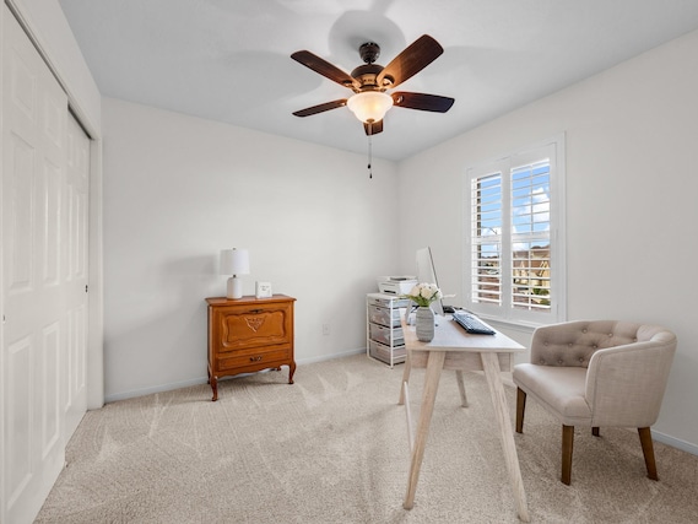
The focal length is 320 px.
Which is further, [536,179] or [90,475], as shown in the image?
[536,179]

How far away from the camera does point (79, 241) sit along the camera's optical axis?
2.42 m

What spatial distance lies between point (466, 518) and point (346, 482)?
2.06ft

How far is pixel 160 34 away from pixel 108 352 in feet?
8.30

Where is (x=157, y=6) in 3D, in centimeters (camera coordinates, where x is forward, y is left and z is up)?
(182, 109, 145)

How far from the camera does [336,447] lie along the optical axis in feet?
6.82

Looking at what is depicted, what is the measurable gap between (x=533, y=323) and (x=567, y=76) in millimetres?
2073

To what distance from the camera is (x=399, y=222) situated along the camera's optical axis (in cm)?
459

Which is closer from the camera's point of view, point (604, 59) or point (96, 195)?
point (604, 59)

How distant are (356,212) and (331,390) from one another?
7.44 ft

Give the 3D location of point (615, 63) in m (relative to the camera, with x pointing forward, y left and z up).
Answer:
(2.28, -1.96, 1.47)

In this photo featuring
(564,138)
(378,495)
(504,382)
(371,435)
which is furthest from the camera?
(504,382)

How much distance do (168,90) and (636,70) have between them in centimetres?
360

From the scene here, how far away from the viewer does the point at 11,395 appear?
4.33 ft

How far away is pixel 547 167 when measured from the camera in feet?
9.16

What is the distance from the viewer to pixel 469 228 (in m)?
3.52

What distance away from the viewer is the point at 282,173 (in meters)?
3.68

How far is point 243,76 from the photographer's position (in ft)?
8.19

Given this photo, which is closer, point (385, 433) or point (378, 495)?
point (378, 495)

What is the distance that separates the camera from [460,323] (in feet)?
6.62

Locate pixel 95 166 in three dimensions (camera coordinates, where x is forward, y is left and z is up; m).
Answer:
(2.68, 2.11, 0.80)

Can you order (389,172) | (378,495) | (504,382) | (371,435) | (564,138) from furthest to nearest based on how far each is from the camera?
(389,172) → (504,382) → (564,138) → (371,435) → (378,495)

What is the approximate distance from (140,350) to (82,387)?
50 centimetres
